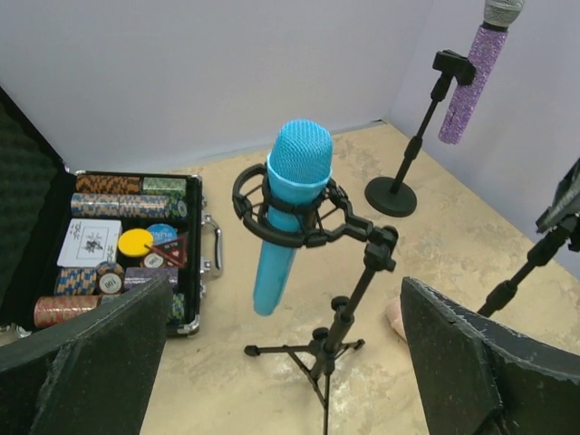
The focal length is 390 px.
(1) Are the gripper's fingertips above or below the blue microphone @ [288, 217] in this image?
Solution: Below.
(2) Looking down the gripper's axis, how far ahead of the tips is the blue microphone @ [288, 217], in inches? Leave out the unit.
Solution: 4.9
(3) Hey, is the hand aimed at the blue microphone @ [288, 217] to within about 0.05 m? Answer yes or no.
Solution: No.
